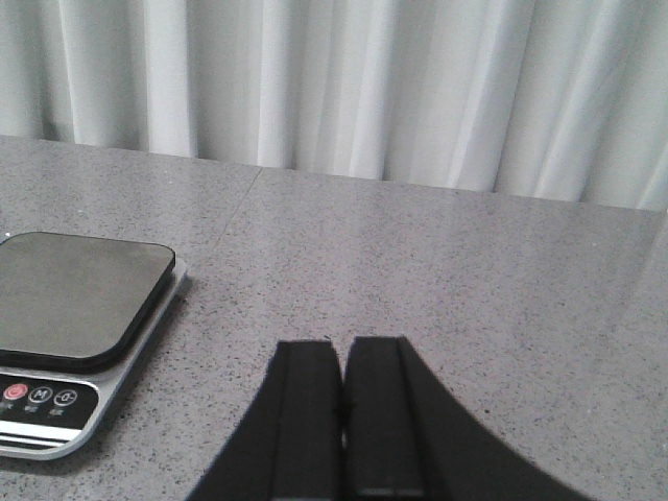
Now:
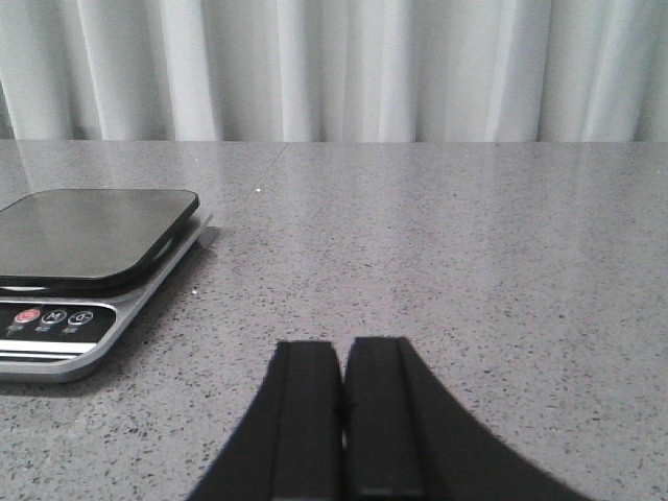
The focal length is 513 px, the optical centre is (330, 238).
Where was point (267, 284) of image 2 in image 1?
[235, 353]
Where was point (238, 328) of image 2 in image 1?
[206, 405]
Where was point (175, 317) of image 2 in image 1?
[149, 388]
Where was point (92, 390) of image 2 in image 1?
[74, 469]
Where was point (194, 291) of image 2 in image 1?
[167, 357]
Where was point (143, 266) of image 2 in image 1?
[124, 342]
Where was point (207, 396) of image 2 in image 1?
[177, 482]
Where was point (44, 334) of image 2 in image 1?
[32, 415]
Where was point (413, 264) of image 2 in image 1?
hidden
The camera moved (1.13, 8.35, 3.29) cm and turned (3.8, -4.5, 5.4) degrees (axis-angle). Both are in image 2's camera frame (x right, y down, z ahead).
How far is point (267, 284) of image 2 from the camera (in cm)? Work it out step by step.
Same point in image 1: (235, 353)
Lens distortion: small
Corrected for the turn = (235, 353) rotated by (-3.8, 4.5, -5.4) degrees = (288, 395)
Disparity in y = 395 − 284 = 111 px
Pixels from centre = 395 − 238 = 157 px
Depth = (focal length × move down − pixels from centre × move ahead) ÷ disparity = (513 × 8.35 − 157 × 3.29) ÷ 111 = (4283.55 − 516.53) ÷ 111 = 3767.02 ÷ 111 = 33.9 cm
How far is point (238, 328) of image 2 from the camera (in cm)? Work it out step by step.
Same point in image 1: (206, 405)
Lens distortion: small
Corrected for the turn = (206, 405) rotated by (-3.8, 4.5, -5.4) degrees = (263, 450)
Disparity in y = 450 − 328 = 122 px
Pixels from centre = 450 − 238 = 212 px
Depth = (focal length × move down − pixels from centre × move ahead) ÷ disparity = (513 × 8.35 − 212 × 3.29) ÷ 122 = (4283.55 − 697.48) ÷ 122 = 3586.07 ÷ 122 = 29.4 cm
